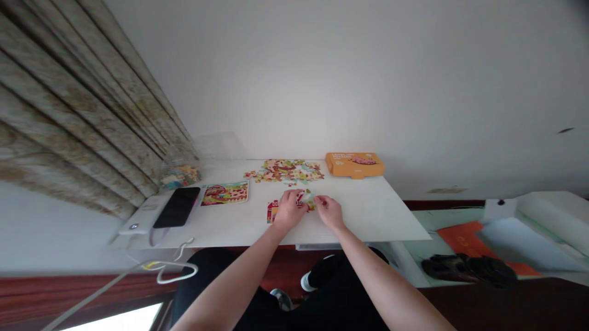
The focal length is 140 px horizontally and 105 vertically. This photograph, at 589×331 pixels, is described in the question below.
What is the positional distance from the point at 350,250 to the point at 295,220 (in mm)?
155

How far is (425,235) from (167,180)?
0.895 meters

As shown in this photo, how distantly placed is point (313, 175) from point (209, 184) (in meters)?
0.429

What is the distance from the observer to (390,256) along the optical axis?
67.1 centimetres

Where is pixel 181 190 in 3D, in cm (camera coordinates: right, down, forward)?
(-38.2, 11.2, 49.6)

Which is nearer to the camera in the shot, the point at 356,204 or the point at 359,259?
the point at 359,259

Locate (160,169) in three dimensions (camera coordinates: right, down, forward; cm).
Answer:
(-48.2, 1.6, 52.4)

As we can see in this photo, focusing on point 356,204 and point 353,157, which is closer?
point 356,204

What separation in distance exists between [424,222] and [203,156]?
1.153 meters

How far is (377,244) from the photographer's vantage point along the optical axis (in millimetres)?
743

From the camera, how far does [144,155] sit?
44.7cm

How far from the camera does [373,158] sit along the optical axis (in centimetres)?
64.6

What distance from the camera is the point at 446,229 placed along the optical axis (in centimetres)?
66.7

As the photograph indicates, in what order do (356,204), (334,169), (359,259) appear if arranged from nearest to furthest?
(359,259) < (356,204) < (334,169)

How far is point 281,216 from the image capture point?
0.387 meters

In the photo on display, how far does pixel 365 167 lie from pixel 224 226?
1.979 ft

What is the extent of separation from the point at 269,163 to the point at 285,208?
1.128ft

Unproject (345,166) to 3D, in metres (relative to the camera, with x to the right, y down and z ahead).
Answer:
(0.228, 0.002, 0.610)

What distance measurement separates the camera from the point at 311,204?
49.8 cm

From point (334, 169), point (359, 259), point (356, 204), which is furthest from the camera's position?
point (334, 169)

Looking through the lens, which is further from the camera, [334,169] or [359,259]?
[334,169]

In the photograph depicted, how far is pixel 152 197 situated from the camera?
1.632ft

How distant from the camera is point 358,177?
2.033 ft
